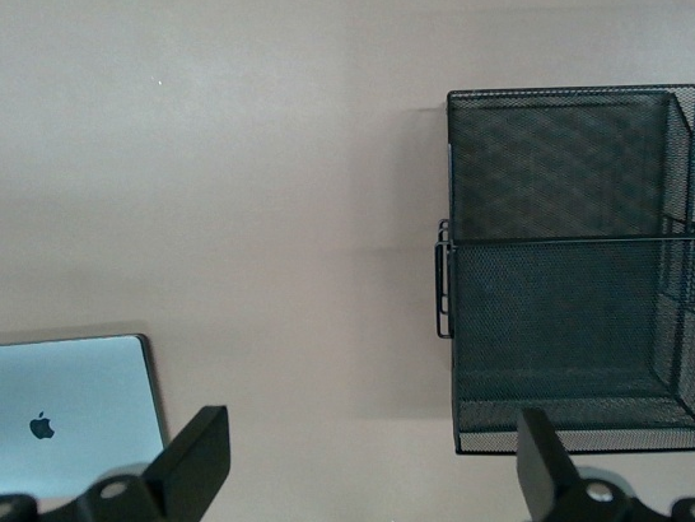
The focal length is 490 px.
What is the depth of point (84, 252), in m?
0.589
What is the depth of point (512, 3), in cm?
52.2
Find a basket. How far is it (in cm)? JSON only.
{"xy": [589, 264], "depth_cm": 56.6}
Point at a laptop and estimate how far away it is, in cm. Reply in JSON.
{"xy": [80, 410], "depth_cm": 62.1}
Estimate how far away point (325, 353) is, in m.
0.602
